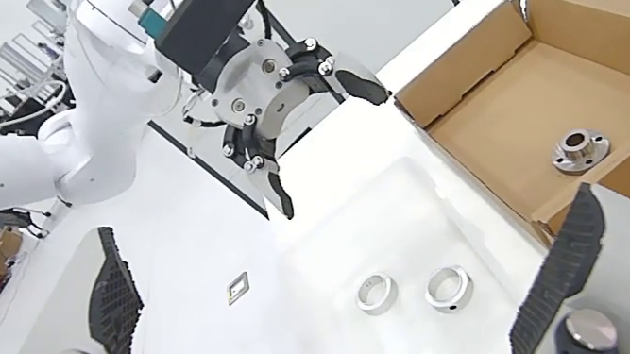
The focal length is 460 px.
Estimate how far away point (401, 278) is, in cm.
52.1
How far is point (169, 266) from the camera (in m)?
2.523
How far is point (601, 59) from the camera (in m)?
0.517
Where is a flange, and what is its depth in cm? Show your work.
Position in the image: (578, 149)
Edge pixels: (556, 168), (602, 134)
Span in the image = sqrt((602 - 556)^2 + (168 - 134)^2) = 57 px
Real span ≈ 5.9 cm
Distance = focal length * real span / span in the image = 460 * 5.9 / 57 = 47.6 cm
